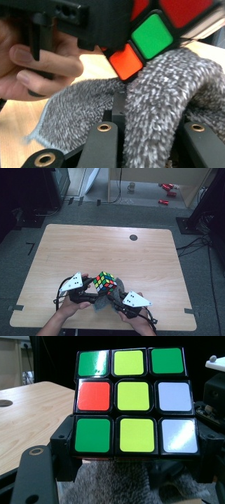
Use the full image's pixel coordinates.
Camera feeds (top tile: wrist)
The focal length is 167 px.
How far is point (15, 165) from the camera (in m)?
0.201
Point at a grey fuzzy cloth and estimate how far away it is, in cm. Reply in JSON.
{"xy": [164, 111], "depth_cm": 6.1}
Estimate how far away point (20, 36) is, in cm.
13.3
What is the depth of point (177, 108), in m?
0.061
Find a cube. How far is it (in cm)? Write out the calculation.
Location: (149, 34)
Edges: (137, 46), (165, 25)
Span in pixels = sqrt((165 - 137)^2 + (46 - 25)^2) = 35 px
Real span: about 1.6 cm
Depth = focal length * real span / span in pixels = 167 * 1.6 / 35 = 7.6 cm
